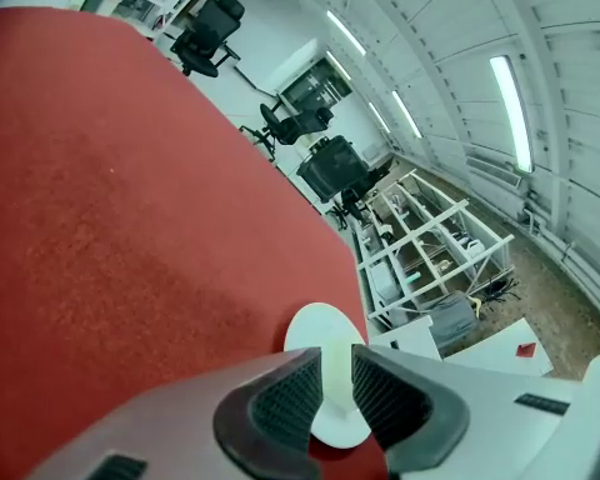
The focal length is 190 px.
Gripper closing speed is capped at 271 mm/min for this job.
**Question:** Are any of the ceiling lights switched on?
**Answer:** Yes, several are lit.

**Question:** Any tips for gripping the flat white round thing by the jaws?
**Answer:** Grip it gently by the rim.

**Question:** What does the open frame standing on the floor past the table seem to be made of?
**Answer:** It looks like white-painted bars or beams, either wood or metal.

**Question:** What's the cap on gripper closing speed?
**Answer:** The closing speed is capped at 271 mm/min.

**Question:** Which is closer to where the photo was taken from, the spot at [339, 95] or the spot seen at [320, 328]? Answer in JSON.
**Answer:** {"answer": "spot seen at [320, 328]"}

